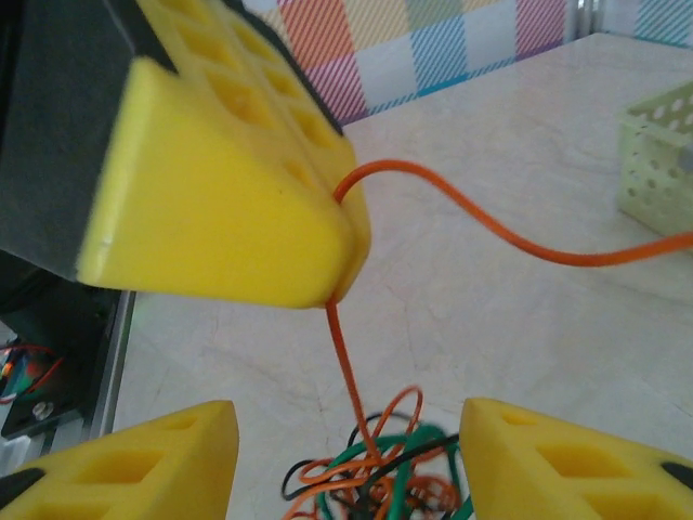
Report the depth value at point (643, 269).
29.0cm
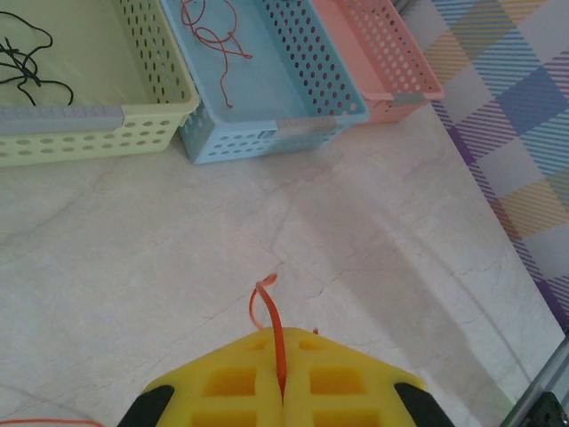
Report the depth value at point (277, 104).
45.3cm
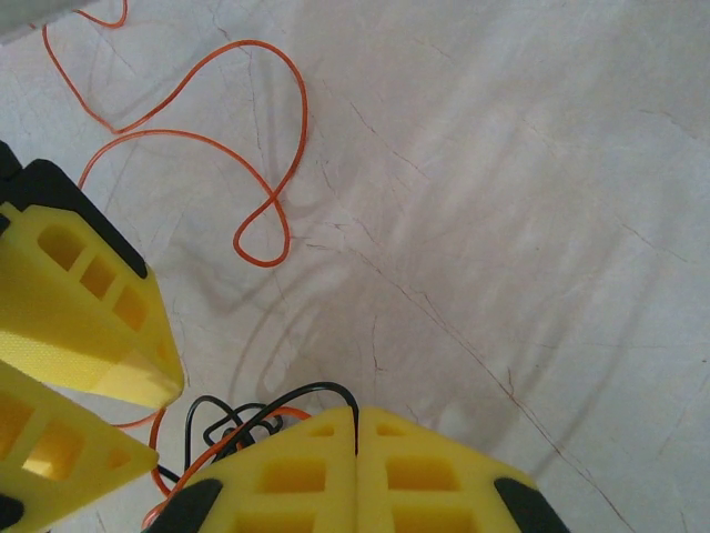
Report the depth value at point (571, 435).
11.0cm
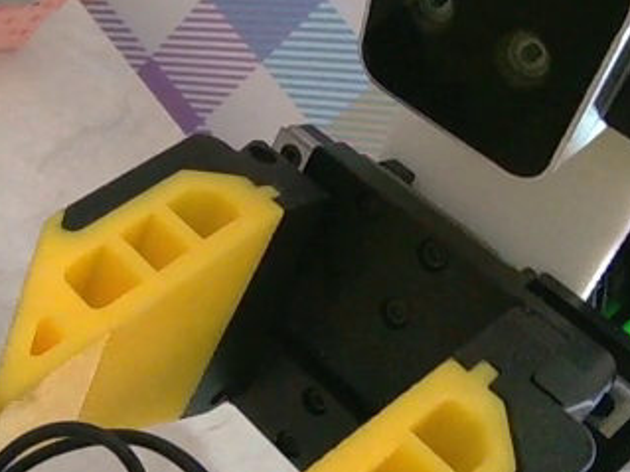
Report the depth value at point (471, 123).
13.7cm
